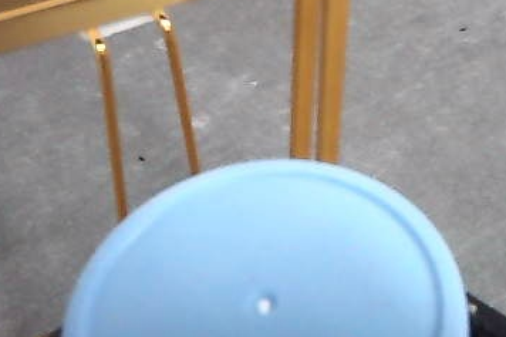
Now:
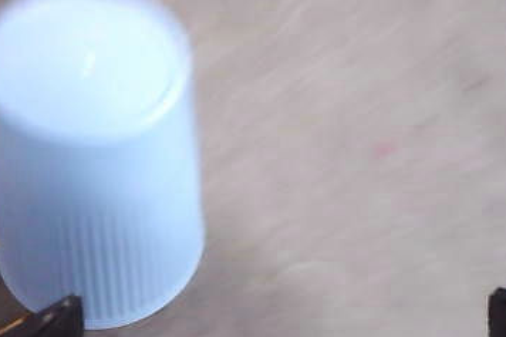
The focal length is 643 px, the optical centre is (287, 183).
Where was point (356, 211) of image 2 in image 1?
out of view
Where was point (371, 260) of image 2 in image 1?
out of view
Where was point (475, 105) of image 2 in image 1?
out of view
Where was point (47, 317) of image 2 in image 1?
on the gripper
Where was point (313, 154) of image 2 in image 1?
out of view
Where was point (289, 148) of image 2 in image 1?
out of view
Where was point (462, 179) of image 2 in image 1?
out of view
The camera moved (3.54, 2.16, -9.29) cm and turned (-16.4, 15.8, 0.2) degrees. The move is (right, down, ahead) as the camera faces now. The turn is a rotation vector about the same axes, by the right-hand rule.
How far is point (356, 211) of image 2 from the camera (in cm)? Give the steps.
Same point in image 1: out of view, so can't triangulate
Depth by eye ≈ 35.6 cm
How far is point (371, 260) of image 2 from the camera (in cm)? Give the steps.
Same point in image 1: out of view, so can't triangulate
Depth by eye ≈ 34.2 cm
